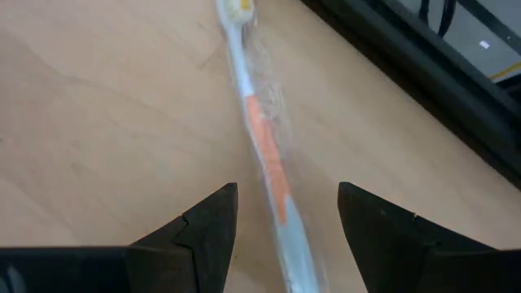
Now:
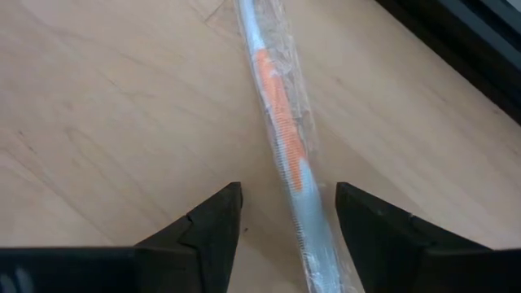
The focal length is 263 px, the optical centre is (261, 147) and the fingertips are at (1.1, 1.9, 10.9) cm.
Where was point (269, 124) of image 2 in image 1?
[257, 161]
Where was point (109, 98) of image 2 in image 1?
[113, 139]
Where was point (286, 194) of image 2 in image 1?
[272, 224]
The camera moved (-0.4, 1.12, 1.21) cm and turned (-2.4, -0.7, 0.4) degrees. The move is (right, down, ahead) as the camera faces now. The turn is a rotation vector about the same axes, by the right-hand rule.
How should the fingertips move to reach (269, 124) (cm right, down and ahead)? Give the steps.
Same point in image 1: (257, 161)
Lens distortion: small
Without the rotation = (257, 161) rotated by (2.4, 0.7, -0.4) degrees = (260, 150)
Shift in y = 150 - 124 = 26 px
Pixels from centre = 150 - 147 = 3 px
Depth = (focal length * move down - pixels from centre * move ahead) / shift = (263 * 1.12 - 3 * 1.21) / 26 = (294.56 - 3.63) / 26 = 290.93 / 26 = 11.2 cm
Right of the camera = (x - centre x) * depth / focal length = (269 - 261) * 11.2 / 263 = 0.3 cm
Down from the camera = (y - centre y) * depth / focal length = (124 - 147) * 11.2 / 263 = -1.0 cm
From the fingertips = (right, down, depth) - fingertips = (0.3, -1.0, 11.2) - (1.1, 1.9, 10.9) = (-0.8, -2.9, 0.3) cm
Between the fingers? no
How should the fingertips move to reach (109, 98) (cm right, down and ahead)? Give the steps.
Same point in image 1: (113, 139)
Lens distortion: small
Without the rotation = (113, 139) rotated by (2.4, 0.7, -0.4) degrees = (117, 129)
Shift in y = 129 - 98 = 31 px
Pixels from centre = 129 - 147 = -18 px
Depth = (focal length * move down - pixels from centre * move ahead) / shift = (263 * 1.12 - (-18) * 1.21) / 31 = (294.56 - (-21.78)) / 31 = 316.34 / 31 = 10.2 cm
Right of the camera = (x - centre x) * depth / focal length = (109 - 261) * 10.2 / 263 = -5.9 cm
Down from the camera = (y - centre y) * depth / focal length = (98 - 147) * 10.2 / 263 = -1.9 cm
From the fingertips = (right, down, depth) - fingertips = (-5.9, -1.9, 10.2) - (1.1, 1.9, 10.9) = (-7.0, -3.8, -0.7) cm
Between the fingers? no
